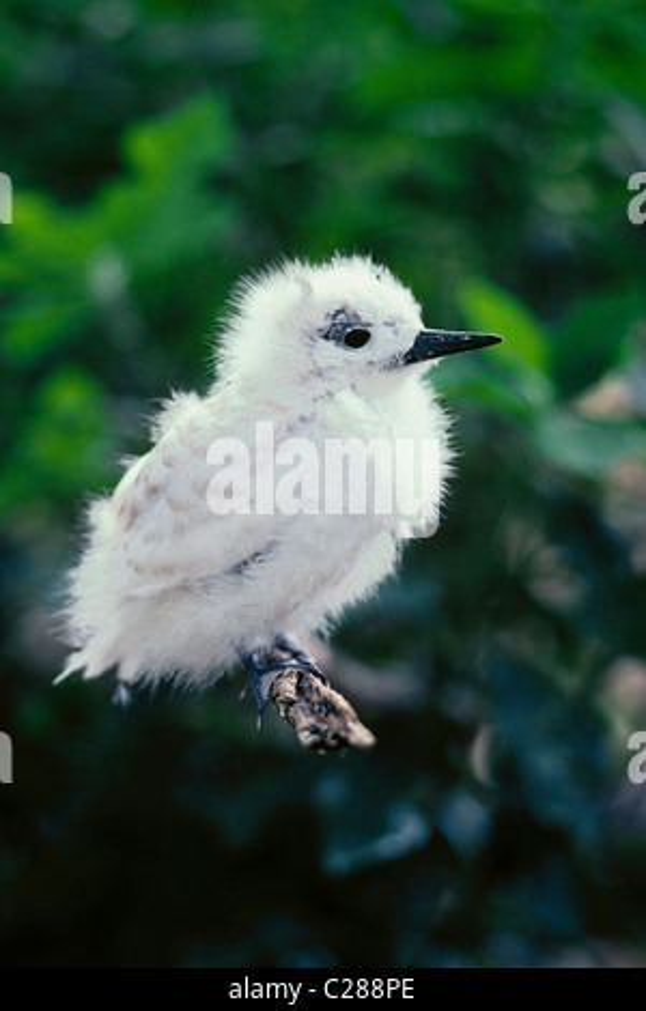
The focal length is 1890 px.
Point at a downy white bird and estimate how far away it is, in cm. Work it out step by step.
Location: (265, 558)
Opposite edges: (119, 678), (403, 287)
Size in the image = sqrt((403 - 119)^2 + (678 - 287)^2) = 483 px
Actual size: about 12.0 cm
Depth = focal length * actual size / size in the image = 1890 * 12.0 / 483 = 47.0 cm
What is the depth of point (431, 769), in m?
0.613
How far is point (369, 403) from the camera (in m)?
0.467
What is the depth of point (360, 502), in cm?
44.9
